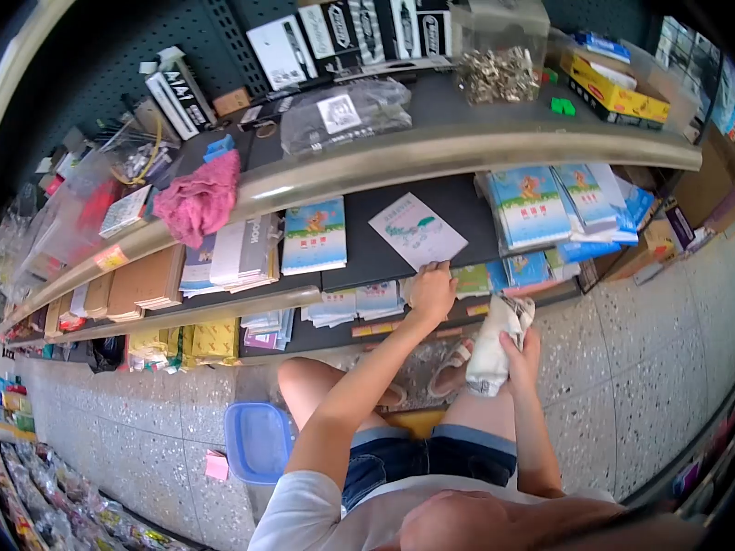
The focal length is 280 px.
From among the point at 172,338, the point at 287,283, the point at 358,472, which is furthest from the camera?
the point at 172,338

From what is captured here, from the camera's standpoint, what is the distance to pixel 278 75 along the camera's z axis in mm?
359

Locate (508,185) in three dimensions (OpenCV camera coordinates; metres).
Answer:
(0.319, -0.203, 0.554)

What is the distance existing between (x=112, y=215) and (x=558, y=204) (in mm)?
874

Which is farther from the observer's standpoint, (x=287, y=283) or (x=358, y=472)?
(x=287, y=283)

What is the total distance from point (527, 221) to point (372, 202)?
0.358 meters

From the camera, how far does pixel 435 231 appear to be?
59.8 centimetres

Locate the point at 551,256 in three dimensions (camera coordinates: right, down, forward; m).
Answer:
(0.702, -0.075, 0.910)

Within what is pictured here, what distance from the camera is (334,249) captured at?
61.2cm

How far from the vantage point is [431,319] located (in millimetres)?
444

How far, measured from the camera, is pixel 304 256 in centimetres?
61.0

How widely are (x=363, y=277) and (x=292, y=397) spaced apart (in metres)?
0.349

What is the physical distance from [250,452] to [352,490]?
2.359 ft

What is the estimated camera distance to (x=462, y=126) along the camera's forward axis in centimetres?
27.3

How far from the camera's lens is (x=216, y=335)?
99.1 centimetres

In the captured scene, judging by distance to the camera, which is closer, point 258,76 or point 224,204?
point 224,204

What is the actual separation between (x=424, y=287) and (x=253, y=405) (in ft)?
2.906

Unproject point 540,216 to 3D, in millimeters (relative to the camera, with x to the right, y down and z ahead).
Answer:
(372, -127, 514)

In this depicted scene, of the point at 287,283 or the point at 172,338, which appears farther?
the point at 172,338

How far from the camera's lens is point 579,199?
513mm

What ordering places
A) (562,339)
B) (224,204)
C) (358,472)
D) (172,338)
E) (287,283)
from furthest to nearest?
(562,339) → (172,338) → (287,283) → (358,472) → (224,204)

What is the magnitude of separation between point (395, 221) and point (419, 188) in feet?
0.390

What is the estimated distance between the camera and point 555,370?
95.1 cm
